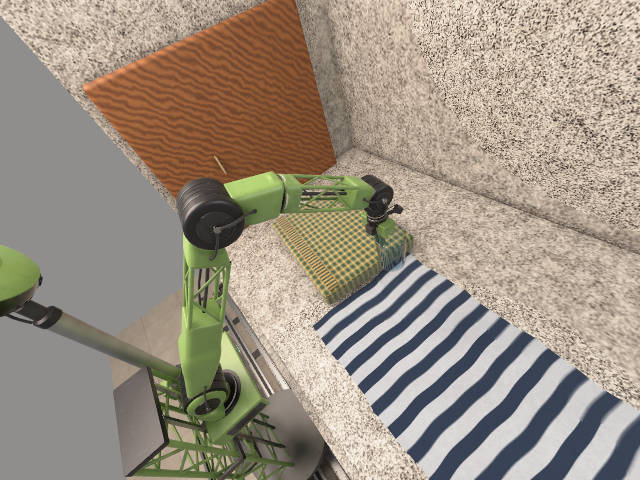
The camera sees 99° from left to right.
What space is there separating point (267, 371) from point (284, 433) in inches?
22.88

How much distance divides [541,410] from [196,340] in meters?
1.159

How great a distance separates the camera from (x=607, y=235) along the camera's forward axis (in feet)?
4.111

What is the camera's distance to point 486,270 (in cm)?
132.1

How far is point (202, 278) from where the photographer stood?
9.893 ft

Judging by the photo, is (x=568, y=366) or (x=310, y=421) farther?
(x=310, y=421)

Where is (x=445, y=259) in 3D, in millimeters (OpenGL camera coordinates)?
(652, -101, -1418)

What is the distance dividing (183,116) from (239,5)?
0.638 metres

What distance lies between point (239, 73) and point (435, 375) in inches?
69.62

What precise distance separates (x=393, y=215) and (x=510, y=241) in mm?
624

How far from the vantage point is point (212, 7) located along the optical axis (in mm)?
1349

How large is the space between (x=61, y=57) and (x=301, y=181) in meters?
1.395

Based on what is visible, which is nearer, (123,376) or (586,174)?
(586,174)

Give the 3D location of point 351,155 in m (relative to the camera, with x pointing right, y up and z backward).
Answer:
(0.263, 0.706, -2.280)

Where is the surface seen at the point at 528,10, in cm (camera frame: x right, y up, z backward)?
(75.9, 83.6, -99.4)

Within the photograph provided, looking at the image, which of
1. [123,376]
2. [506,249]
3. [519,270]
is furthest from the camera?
[123,376]

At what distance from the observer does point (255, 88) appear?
5.234ft

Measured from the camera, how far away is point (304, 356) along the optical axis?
1.282 m

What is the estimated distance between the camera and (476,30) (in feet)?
3.791

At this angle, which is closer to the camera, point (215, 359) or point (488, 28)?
point (215, 359)

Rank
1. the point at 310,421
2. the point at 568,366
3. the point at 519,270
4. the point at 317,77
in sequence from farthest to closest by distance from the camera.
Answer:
the point at 317,77
the point at 310,421
the point at 519,270
the point at 568,366

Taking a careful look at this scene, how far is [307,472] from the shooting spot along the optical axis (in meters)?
1.470

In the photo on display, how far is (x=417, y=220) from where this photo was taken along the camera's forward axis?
1637 mm
